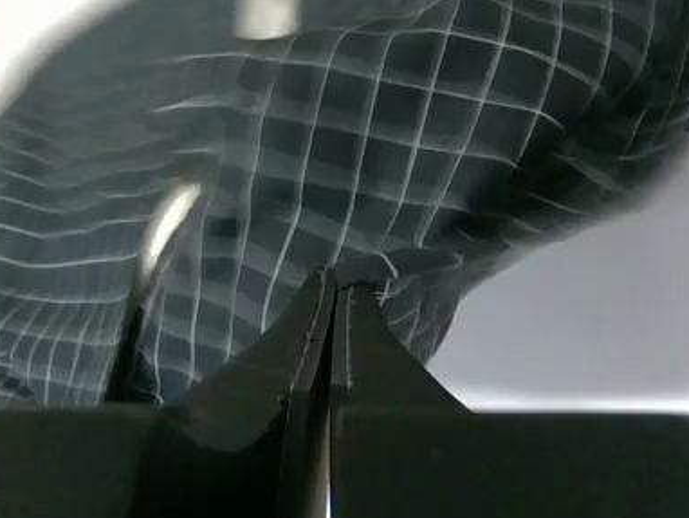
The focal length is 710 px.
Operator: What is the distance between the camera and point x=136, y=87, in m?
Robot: Around 0.531 m.
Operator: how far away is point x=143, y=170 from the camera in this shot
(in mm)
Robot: Around 482 mm.
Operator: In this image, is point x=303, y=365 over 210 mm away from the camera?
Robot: No.
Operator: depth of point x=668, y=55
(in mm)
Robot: Around 268 mm.
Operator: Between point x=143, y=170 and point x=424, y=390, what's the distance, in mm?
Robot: Around 429 mm.
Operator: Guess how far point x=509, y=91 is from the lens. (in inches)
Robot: Around 10.5 in.
